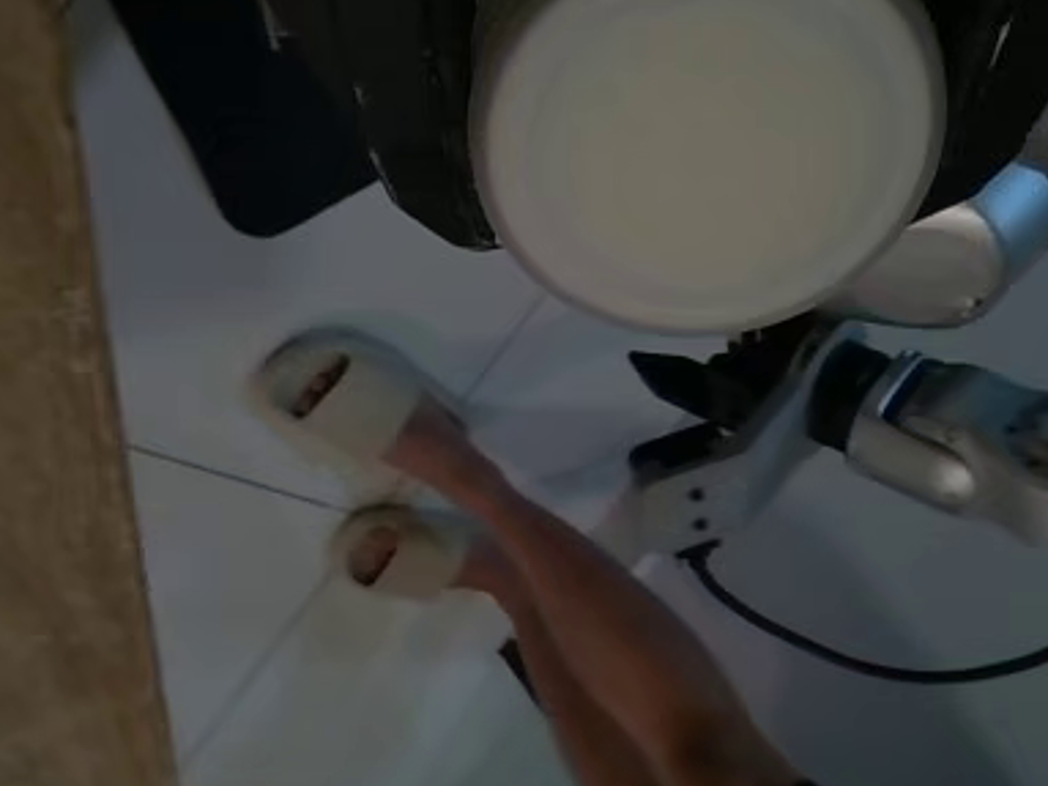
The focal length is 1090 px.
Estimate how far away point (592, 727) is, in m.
0.974
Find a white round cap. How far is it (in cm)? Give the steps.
Position in the image: (710, 121)
Opposite edges: (477, 110), (939, 140)
Span in pixels = √((939 − 477)² + (140 − 110)²) = 463 px
Actual span ≈ 3.3 cm
Distance from the camera = focal length × actual span / span in pixels = 1090 × 3.3 / 463 = 7.8 cm
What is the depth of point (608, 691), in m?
0.923
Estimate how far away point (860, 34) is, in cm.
7.3
